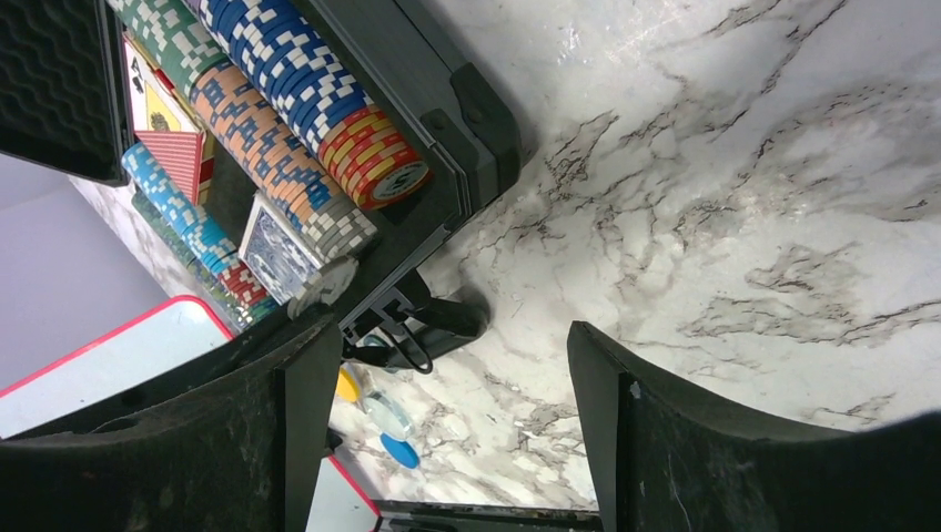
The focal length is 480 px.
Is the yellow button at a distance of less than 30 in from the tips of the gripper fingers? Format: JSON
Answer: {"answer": true}
